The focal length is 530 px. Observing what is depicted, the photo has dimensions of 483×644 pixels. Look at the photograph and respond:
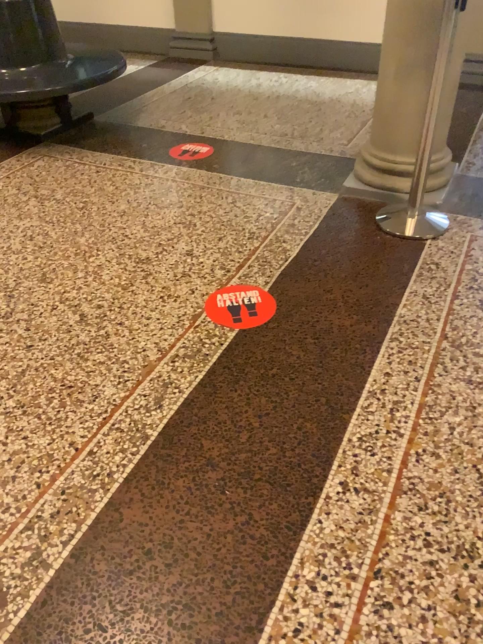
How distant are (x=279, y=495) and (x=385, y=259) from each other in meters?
1.35

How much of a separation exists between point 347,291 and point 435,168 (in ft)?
4.29

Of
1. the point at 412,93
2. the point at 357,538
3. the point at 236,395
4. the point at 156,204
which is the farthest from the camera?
the point at 156,204

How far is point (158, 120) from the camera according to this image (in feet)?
13.5

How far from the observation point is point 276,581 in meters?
1.32

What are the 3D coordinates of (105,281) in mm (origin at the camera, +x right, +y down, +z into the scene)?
(-600, -148, 2373)

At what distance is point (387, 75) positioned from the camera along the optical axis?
8.71 feet

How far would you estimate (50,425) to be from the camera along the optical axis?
5.65 feet

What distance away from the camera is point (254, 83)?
490 centimetres

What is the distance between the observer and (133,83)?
4.95 metres

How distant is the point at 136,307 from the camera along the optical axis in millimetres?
2223

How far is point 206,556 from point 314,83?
4530 mm

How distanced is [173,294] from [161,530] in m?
1.09

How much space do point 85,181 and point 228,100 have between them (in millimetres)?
1776

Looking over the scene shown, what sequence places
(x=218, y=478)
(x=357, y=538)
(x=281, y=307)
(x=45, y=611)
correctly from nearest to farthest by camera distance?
1. (x=45, y=611)
2. (x=357, y=538)
3. (x=218, y=478)
4. (x=281, y=307)

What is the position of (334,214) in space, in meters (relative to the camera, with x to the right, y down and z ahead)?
(0.50, -0.53, 2.81)

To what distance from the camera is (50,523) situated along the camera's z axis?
4.77 feet

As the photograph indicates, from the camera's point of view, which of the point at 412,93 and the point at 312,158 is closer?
the point at 412,93

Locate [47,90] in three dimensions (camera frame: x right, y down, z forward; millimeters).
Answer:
(-1204, -1403, 3332)

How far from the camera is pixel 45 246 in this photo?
2631mm

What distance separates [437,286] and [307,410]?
3.01 ft

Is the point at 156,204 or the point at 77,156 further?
the point at 77,156

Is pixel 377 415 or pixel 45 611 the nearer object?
pixel 45 611
